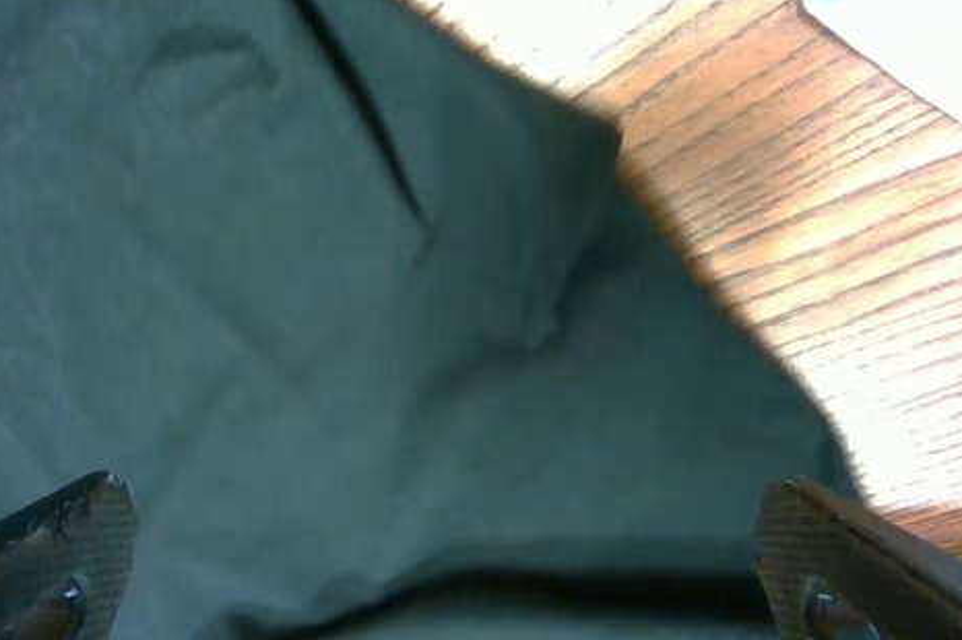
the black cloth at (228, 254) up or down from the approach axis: Down.
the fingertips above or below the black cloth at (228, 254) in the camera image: Below.
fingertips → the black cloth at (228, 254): 17.7 centimeters.
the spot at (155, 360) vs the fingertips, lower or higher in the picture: Higher.
